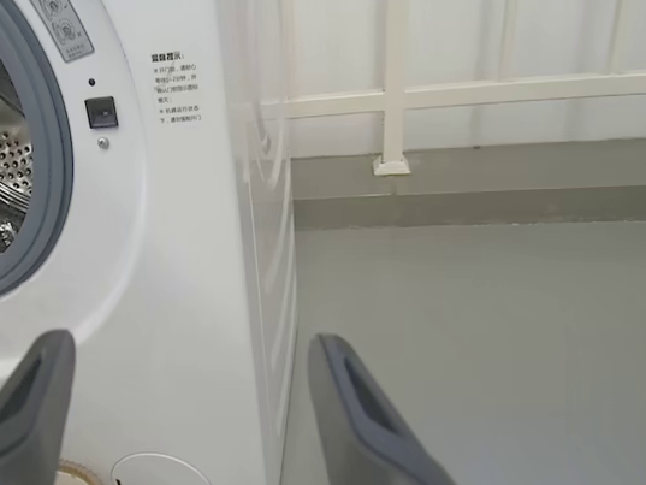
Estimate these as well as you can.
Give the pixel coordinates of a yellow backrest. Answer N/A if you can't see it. N/A
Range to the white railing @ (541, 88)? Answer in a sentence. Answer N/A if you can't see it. That's 48.0 inches.
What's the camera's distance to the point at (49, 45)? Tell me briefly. 15.1 inches from the camera.
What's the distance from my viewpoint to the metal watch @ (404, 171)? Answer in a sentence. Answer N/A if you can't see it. N/A
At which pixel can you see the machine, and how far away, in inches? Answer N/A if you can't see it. (173, 301), 18.0 inches
